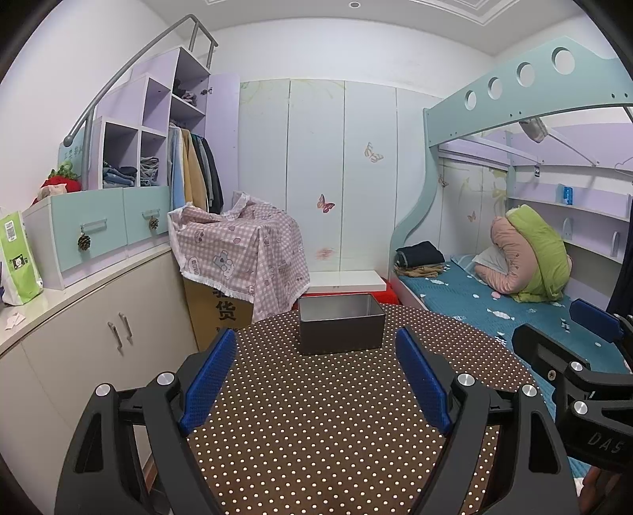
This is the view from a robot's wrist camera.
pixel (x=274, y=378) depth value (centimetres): 34.3
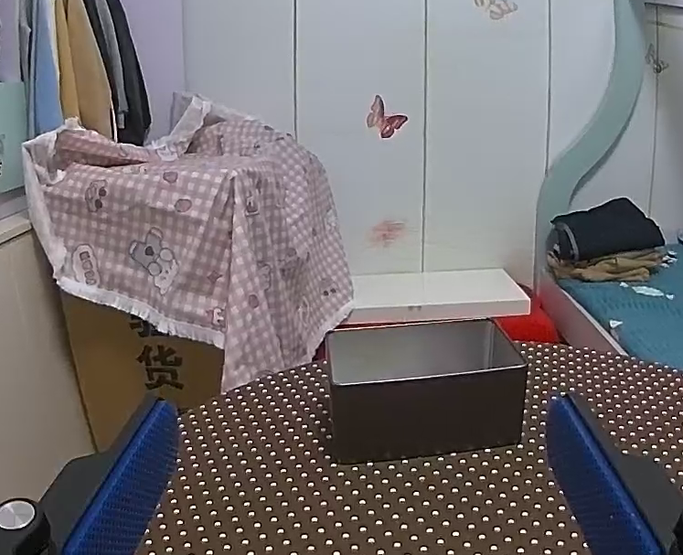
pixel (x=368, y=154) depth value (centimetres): 175.4
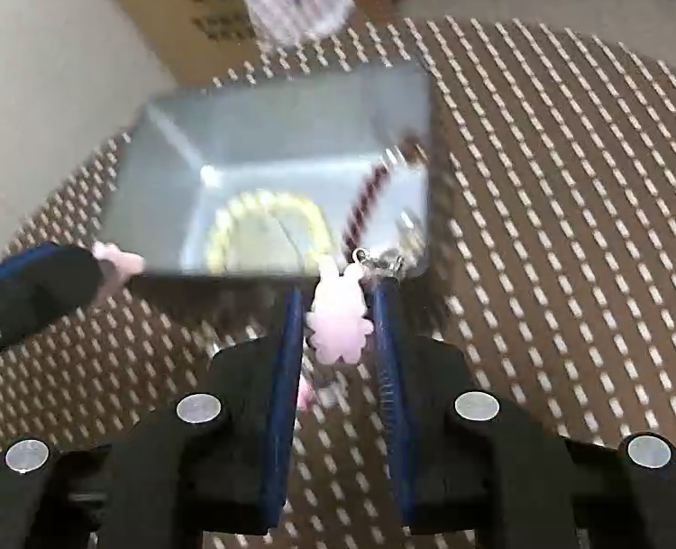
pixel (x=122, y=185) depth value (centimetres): 24.4
